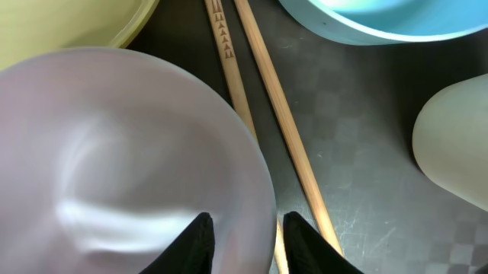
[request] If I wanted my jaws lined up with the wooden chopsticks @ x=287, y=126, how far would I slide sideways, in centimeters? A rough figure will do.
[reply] Right 2 cm
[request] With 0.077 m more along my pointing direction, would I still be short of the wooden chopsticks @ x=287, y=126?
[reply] No
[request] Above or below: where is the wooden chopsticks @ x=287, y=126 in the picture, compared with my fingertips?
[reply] Above
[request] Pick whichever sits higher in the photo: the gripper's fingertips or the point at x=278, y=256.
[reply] The gripper's fingertips
